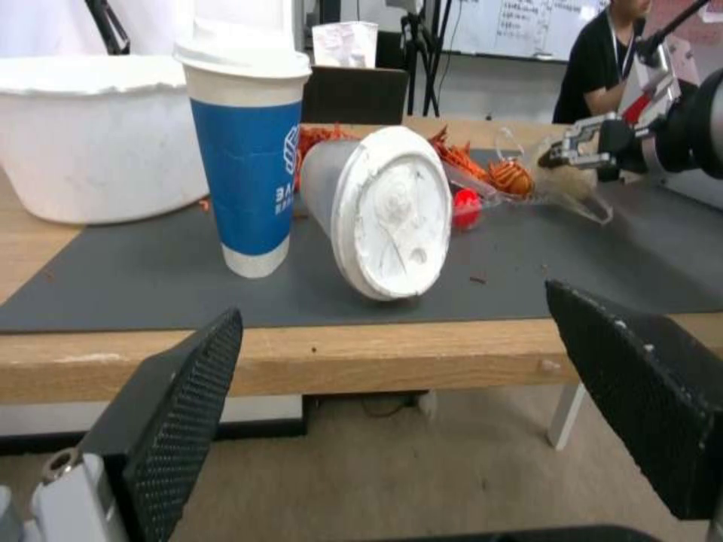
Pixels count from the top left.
(1) From where the camera sits, does the spot at (173, 316) lie nearer than the spot at (693, 456)? (Y/N)
Solution: N.
(2) The spot at (234, 349) is how far from the camera? Give it in meters. Leave out the unit.
Solution: 0.110
(3) I need to know which of the spot at (30, 268) and the spot at (337, 214) is farther from the camera.
Solution: spot at (30, 268)
(4) please estimate depth for the spot at (314, 449)
Give it in meters. Leave out the unit.
Solution: 1.120
(5) Depth of the spot at (660, 135) from the viewer? Give it in meters. Leave out the unit.
Solution: 0.322
(6) Could you tell me how far apart the spot at (173, 316) and the spot at (314, 449) really are? Give it in meters. Leave out the unit.
Solution: 0.966
